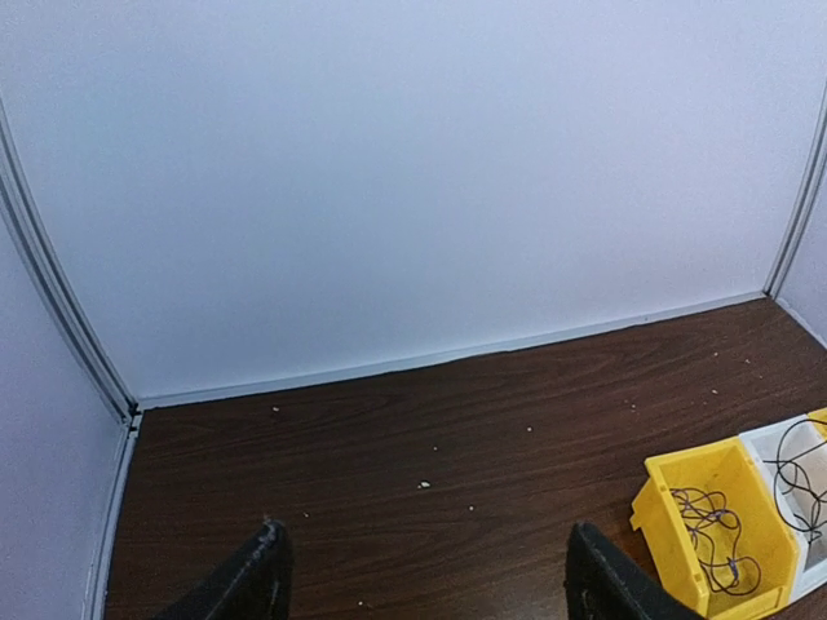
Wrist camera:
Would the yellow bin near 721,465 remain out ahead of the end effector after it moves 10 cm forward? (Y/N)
Y
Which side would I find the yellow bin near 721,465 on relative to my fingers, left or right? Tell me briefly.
My answer: right.
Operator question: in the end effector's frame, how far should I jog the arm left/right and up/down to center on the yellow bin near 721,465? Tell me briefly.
You'd move 30.4 cm right and 19.7 cm down.
